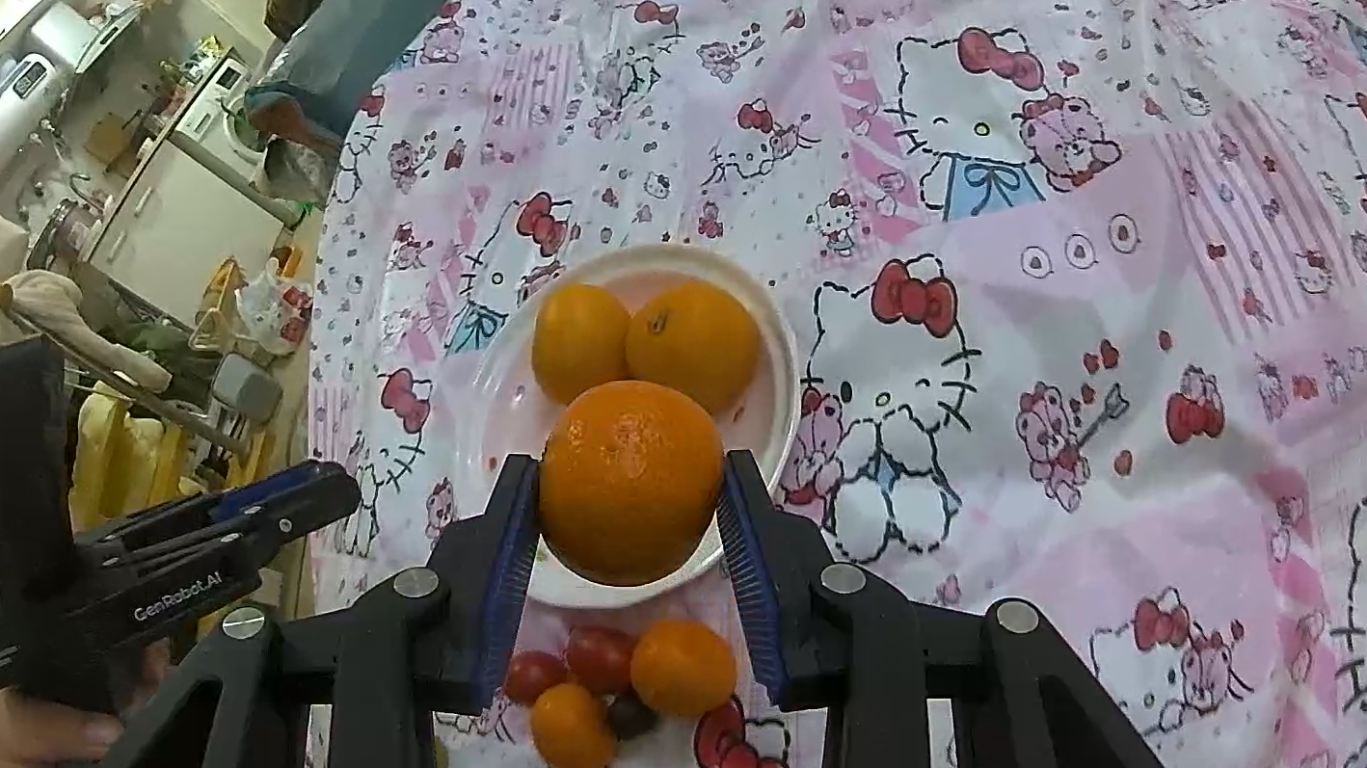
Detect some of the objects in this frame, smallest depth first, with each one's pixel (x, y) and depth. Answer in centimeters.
dark brown fruit: [628, 716]; 21.5 cm
red cherry tomato: [599, 658]; 23.0 cm
red cherry tomato: [530, 673]; 24.3 cm
white plate: [505, 412]; 34.6 cm
white plastic bag: [273, 310]; 179.1 cm

